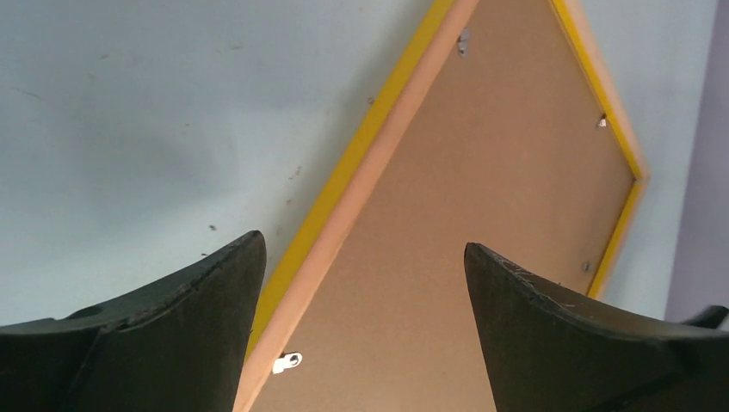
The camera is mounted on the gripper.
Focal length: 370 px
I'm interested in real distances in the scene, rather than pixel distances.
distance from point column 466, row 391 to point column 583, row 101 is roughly 271 mm
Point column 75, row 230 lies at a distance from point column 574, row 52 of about 360 mm.
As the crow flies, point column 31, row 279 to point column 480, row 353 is 285 mm.
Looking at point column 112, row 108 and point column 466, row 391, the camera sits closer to point column 112, row 108.
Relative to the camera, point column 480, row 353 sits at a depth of 297 mm.
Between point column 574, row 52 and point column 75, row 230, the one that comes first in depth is point column 75, row 230.
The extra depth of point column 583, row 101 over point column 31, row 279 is 195 mm.
